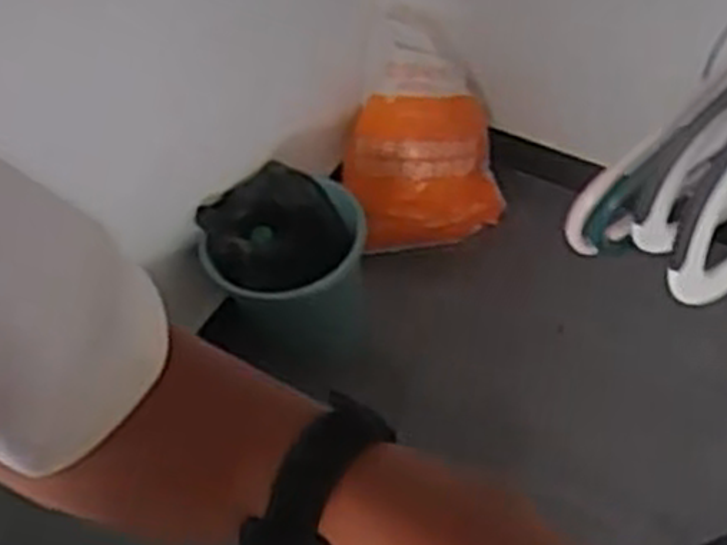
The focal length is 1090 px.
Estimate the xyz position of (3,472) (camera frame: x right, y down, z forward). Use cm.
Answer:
(-13.0, 7.4, 45.8)

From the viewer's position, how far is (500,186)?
193.4 cm

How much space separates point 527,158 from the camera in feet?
6.23

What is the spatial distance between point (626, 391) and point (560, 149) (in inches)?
17.22

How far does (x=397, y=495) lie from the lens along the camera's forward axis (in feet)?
1.31

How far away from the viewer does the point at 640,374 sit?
185.4cm

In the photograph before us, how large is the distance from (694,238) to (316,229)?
132.9cm

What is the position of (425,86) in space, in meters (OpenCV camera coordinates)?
(0.098, -0.292, 1.729)

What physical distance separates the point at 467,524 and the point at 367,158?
1.47 metres

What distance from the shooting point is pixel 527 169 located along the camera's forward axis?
6.307ft

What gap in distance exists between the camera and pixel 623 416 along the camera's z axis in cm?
188.6

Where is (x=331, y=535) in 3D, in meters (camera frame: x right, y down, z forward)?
(-0.009, 0.091, 0.401)

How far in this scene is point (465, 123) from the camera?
1.77 m

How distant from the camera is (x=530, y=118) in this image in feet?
6.09

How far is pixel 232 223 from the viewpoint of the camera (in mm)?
1661
